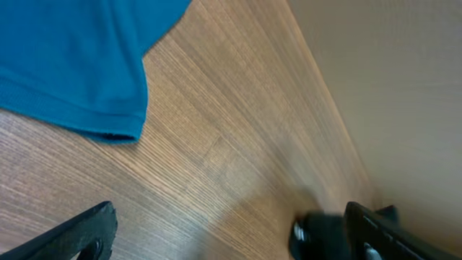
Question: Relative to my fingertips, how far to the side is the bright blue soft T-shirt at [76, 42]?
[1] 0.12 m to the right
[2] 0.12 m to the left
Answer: 2

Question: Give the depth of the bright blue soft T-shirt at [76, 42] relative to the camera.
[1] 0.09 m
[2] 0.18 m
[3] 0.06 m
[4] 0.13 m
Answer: 2

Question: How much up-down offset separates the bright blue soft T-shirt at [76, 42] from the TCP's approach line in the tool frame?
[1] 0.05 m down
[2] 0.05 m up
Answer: 2

